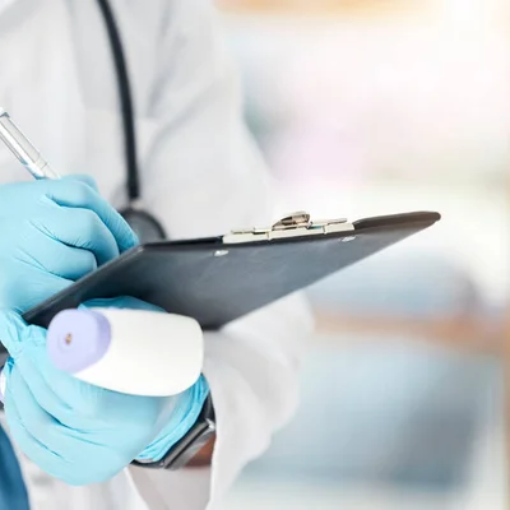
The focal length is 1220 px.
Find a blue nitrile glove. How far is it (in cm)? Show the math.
Pixel: (84, 409)
Edge pixels: (3, 369), (168, 448)
Span in the image = sqrt((168 - 3)^2 + (448 - 369)^2) = 183 px
Physical span: about 9.9 cm
Distance from the camera = focal length * physical span / span in the image = 1220 * 9.9 / 183 = 66.0 cm
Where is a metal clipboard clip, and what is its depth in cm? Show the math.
Pixel: (290, 228)
Edge pixels: (222, 239), (352, 223)
Span in the image = sqrt((352 - 222)^2 + (239 - 223)^2) = 131 px
Physical span: about 6.7 cm
Distance from the camera = focal length * physical span / span in the image = 1220 * 6.7 / 131 = 62.4 cm
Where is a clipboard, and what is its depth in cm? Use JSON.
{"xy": [171, 288], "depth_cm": 66.4}
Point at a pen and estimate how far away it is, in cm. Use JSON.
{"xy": [21, 145], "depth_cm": 68.7}
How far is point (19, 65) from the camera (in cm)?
84.6
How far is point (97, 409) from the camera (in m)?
0.623
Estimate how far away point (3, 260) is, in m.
0.686
